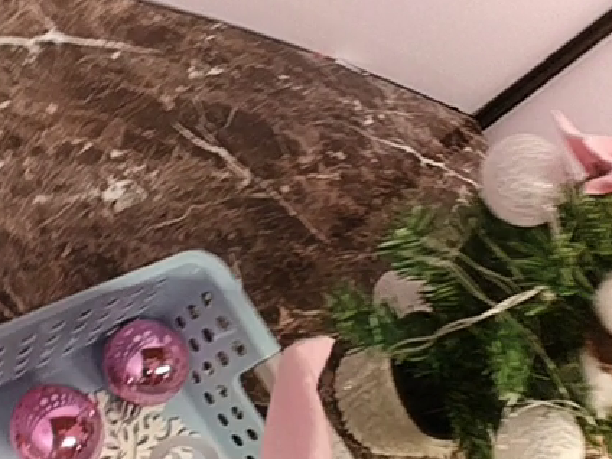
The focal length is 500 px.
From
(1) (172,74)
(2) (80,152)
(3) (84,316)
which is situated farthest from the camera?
(1) (172,74)

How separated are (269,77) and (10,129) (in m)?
0.292

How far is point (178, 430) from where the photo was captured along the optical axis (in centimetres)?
26.5

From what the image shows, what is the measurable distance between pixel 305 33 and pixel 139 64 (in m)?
0.283

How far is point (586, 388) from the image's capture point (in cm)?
20.1

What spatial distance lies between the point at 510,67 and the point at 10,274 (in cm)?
86.1

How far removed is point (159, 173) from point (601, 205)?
29.4 centimetres

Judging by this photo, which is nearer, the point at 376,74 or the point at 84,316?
the point at 84,316

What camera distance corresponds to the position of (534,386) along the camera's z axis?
0.224 metres

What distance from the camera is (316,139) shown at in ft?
1.681

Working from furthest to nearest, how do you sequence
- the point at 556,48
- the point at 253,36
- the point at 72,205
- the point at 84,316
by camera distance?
the point at 556,48, the point at 253,36, the point at 72,205, the point at 84,316

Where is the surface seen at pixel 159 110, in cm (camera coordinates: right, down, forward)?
(-12.1, -10.0, 39.3)

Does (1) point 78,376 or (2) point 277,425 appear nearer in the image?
(2) point 277,425

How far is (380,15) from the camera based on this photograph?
63.0 cm

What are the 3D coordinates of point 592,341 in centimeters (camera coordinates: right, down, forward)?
(13.5, 5.1, 20.2)

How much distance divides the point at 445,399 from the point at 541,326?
89mm

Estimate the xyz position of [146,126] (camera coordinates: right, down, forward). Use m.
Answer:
(-0.127, -0.083, 0.376)

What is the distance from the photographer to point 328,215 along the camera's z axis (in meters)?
0.458

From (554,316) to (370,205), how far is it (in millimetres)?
303

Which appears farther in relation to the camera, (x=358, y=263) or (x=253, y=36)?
(x=253, y=36)

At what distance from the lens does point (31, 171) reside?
0.957ft

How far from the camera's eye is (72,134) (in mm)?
327

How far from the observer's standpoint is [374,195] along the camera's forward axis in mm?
524
